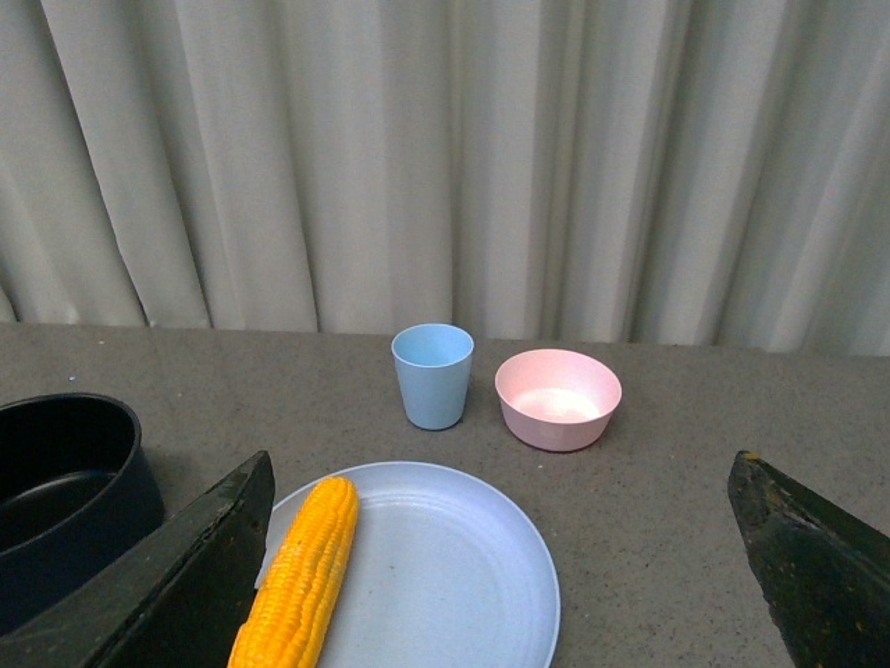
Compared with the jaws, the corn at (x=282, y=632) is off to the left.
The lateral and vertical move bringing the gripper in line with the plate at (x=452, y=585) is zero centimetres left and twenty-seven centimetres down.
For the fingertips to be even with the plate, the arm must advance seventeen centimetres.
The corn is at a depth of thirty-one centimetres.
